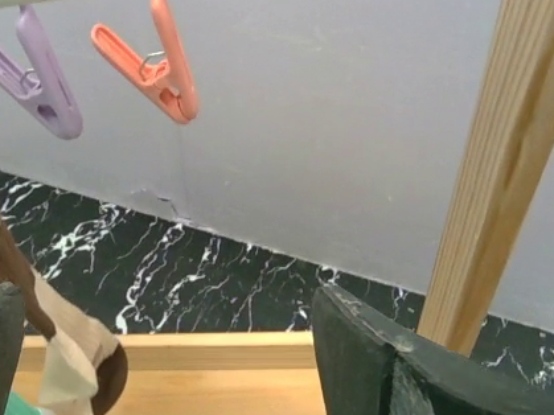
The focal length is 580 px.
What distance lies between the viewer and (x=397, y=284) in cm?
69.7

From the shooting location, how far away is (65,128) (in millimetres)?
252

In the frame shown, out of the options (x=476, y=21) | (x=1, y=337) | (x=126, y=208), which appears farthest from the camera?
(x=126, y=208)

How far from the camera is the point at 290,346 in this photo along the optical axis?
1.917 feet

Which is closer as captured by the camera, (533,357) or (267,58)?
(267,58)

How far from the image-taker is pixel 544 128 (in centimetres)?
23.2

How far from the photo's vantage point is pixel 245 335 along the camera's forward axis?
587 millimetres

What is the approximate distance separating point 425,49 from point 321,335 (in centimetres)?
42.0

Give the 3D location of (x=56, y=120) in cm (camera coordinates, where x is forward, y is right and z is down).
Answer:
(25.2, -10.1, -4.0)

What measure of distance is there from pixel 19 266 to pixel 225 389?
1.158 feet

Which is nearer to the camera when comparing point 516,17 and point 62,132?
point 516,17

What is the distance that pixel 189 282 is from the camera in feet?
2.303

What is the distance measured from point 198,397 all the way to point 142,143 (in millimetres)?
323

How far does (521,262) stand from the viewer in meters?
0.609

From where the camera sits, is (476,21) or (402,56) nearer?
(476,21)

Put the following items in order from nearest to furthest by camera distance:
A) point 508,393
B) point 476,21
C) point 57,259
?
1. point 508,393
2. point 476,21
3. point 57,259

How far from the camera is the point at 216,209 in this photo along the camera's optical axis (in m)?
0.741

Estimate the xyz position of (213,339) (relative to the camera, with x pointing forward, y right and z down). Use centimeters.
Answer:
(58.4, -6.7, 13.6)

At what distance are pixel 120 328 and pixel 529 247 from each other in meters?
0.443

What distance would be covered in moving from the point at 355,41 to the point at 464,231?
0.280 metres

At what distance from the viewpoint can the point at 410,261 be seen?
2.184ft

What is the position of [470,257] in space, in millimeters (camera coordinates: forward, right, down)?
(293, 92, 24)

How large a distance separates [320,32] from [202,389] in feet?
1.221
